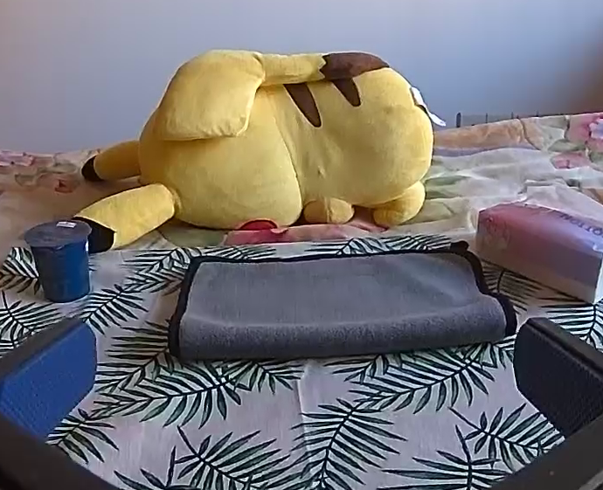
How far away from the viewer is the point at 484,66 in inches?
71.57

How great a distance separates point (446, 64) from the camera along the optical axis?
5.949 ft

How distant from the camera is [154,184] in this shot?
0.805 m

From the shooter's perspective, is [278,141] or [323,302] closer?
[323,302]

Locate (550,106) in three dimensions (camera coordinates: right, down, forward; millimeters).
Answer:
(769, -415, 1876)

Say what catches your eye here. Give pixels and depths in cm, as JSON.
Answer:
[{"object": "pink tissue pack", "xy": [557, 251], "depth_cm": 61.2}, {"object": "grey towel", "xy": [339, 303], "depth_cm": 60.1}, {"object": "small blue cup", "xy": [59, 259], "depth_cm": 60.4}, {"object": "yellow plush toy", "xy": [295, 150], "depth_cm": 82.3}]

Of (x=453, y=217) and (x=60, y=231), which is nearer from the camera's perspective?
(x=60, y=231)

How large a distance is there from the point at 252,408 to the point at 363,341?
0.372 feet

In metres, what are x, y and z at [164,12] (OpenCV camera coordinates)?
(-0.387, -0.645, 1.715)

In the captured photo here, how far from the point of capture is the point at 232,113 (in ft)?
2.549

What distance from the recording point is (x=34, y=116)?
1.820 meters

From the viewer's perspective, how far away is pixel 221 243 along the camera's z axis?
78.5cm

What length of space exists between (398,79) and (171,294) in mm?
429

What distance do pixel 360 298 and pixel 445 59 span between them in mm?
1380

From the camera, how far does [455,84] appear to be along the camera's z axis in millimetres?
1839

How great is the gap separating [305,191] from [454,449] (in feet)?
1.541

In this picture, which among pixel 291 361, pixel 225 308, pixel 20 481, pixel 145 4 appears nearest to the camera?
pixel 20 481

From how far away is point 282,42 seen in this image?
176.9 centimetres
